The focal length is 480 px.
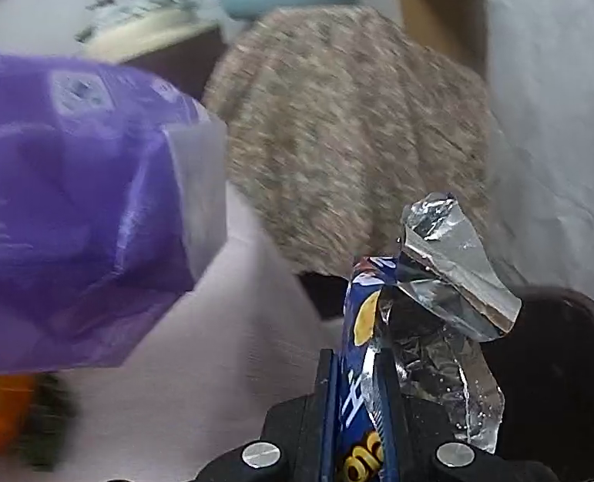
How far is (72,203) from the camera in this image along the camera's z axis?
13.9 cm

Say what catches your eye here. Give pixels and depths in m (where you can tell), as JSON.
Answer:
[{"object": "dark bin", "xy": [562, 363], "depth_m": 0.418}, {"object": "blue wrapper", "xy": [361, 439], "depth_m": 0.093}, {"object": "purple bag", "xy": [15, 224]}]

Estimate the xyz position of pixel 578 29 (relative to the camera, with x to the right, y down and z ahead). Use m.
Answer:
(0.286, -0.223, 0.393)

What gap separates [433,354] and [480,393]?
2.2cm

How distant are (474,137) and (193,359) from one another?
79.0 cm

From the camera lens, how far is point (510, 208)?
659mm

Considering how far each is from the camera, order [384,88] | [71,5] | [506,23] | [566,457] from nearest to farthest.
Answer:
[566,457] < [506,23] < [384,88] < [71,5]

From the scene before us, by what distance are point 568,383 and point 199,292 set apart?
388 mm

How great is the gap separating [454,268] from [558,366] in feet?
1.270

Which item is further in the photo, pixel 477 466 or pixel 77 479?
pixel 77 479

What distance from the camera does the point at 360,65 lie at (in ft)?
2.591

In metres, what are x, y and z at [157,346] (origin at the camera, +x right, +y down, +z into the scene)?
(-0.076, 0.056, 0.244)

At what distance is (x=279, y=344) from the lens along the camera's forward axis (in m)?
0.268

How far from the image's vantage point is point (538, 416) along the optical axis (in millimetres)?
475

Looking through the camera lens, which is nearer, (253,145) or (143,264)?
(143,264)

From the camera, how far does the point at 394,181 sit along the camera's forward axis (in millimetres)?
873

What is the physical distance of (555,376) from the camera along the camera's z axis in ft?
1.428

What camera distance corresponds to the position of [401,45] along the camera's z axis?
0.797 m
